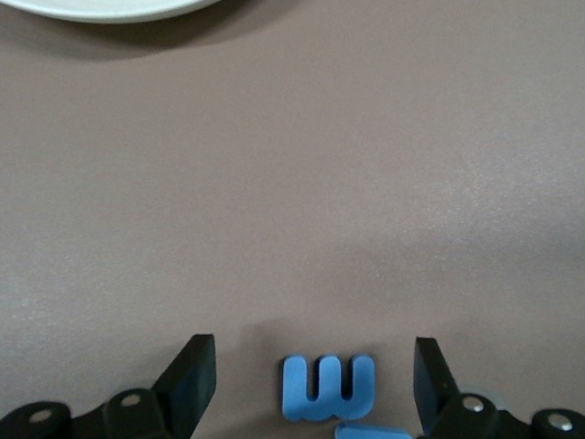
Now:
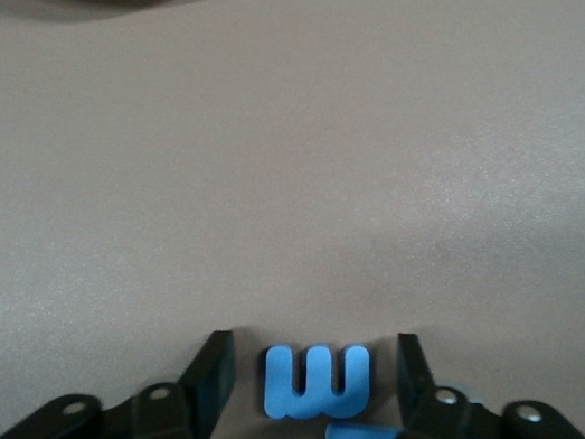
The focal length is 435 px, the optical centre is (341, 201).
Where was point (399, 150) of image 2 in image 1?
[400, 180]
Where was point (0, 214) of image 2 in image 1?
[41, 237]
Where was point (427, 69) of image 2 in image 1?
[425, 107]
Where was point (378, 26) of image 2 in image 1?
[381, 67]
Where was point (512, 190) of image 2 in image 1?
[500, 217]
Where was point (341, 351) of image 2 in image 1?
[348, 360]
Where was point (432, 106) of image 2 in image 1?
[429, 141]
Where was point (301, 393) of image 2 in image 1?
[313, 398]
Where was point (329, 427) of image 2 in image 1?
[339, 426]
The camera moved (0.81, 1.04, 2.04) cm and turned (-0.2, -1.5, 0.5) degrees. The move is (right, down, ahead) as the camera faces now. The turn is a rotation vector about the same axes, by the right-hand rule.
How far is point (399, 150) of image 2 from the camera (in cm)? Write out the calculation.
Match in image 1: (400, 180)
Lens distortion: small
Without the rotation = (400, 180) rotated by (0.2, 1.5, -0.5) degrees = (411, 178)
Shift in y = 178 - 150 = 28 px
Pixels from centre = 178 - 201 = -23 px
Depth = (focal length × move down - pixels from centre × move ahead) / shift = (435 × 1.04 - (-23) × 2.04) / 28 = (452.4 - (-46.92)) / 28 = 499.32 / 28 = 17.8 cm
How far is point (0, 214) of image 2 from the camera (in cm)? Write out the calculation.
Match in image 1: (41, 237)
Lens distortion: small
Without the rotation = (41, 237) rotated by (0.2, 1.5, -0.5) degrees = (58, 237)
Shift in x = 58 - 0 = 58 px
Pixels from centre = 58 - 341 = -283 px
Depth = (focal length × move right - pixels from centre × move ahead) / shift = (435 × 0.81 - (-283) × 2.04) / 58 = (352.35 - (-577.32)) / 58 = 929.67 / 58 = 16.0 cm
